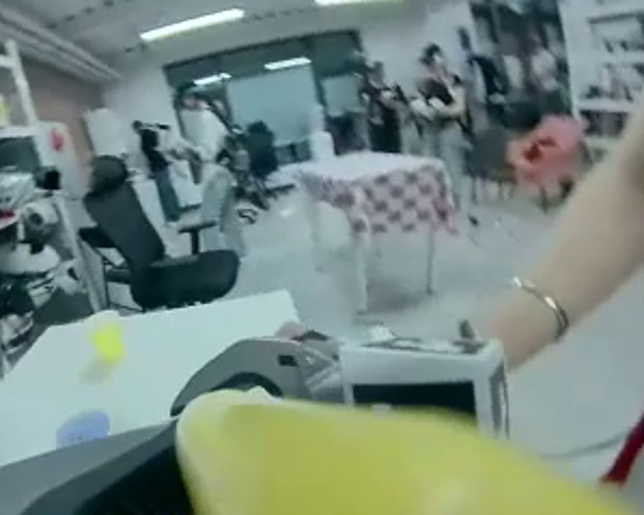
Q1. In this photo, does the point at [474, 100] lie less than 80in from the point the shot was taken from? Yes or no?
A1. no

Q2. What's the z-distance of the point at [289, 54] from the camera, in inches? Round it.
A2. roughly 196in

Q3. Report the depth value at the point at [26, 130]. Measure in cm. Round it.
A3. roughly 118cm

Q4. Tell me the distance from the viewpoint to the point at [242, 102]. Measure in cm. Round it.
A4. roughly 497cm

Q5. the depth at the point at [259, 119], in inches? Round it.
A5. roughly 202in

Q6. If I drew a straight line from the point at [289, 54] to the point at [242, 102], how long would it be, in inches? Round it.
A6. roughly 44in

